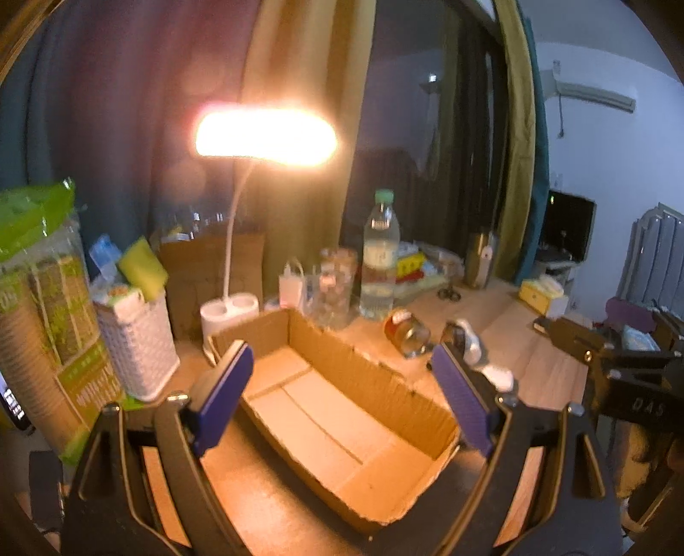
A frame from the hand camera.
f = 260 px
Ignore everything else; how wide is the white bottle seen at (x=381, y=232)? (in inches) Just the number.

2.3

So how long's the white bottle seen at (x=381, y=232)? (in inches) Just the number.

9.4

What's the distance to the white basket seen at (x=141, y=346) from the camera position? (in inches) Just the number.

8.8

